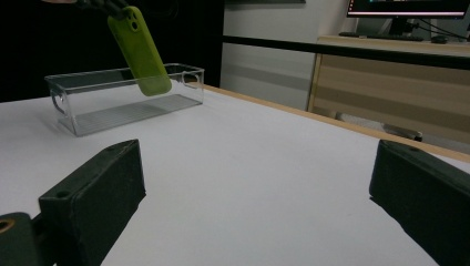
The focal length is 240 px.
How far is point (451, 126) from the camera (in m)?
1.134
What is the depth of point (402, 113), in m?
1.245
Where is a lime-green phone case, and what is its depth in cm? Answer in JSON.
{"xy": [130, 30], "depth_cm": 41.8}
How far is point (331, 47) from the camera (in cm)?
106.7
